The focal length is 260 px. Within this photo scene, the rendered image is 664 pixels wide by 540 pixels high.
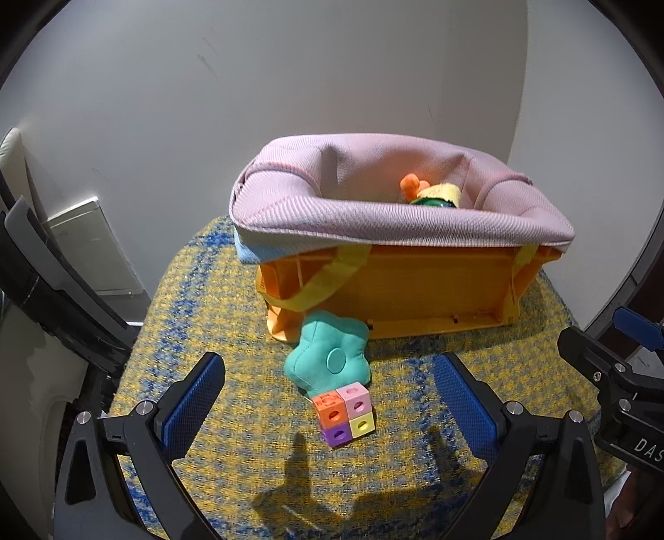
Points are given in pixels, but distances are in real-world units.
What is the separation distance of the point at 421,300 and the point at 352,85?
33.8 cm

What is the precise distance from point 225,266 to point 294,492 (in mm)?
274

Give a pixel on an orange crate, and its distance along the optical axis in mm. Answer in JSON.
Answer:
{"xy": [415, 286], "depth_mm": 208}

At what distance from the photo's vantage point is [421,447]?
0.553ft

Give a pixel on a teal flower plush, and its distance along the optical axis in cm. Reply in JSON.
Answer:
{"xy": [328, 359], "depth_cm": 18.9}

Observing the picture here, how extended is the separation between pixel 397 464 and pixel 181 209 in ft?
1.784

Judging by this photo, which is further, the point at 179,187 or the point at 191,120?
the point at 179,187

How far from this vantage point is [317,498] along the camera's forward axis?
14.0 cm

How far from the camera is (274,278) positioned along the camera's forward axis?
0.213 meters

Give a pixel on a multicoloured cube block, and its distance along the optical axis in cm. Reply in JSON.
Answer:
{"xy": [345, 413], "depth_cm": 16.7}

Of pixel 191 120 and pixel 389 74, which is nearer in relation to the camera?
pixel 389 74

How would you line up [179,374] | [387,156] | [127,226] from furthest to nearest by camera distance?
[127,226] → [387,156] → [179,374]

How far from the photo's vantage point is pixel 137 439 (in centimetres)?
4.6

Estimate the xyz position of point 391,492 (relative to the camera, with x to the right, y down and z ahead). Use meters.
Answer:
(0.048, 0.161, 0.142)

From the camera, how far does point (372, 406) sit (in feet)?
0.655

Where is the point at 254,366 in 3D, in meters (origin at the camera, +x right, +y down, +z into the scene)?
(-0.069, 0.078, 0.220)

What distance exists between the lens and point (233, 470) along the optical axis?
0.151 m

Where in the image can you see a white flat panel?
(91,245)

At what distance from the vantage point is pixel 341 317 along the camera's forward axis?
0.210m

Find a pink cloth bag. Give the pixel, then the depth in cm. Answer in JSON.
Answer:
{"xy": [390, 216], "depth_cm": 14.0}

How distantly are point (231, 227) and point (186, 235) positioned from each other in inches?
7.52

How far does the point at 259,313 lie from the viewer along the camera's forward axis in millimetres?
265
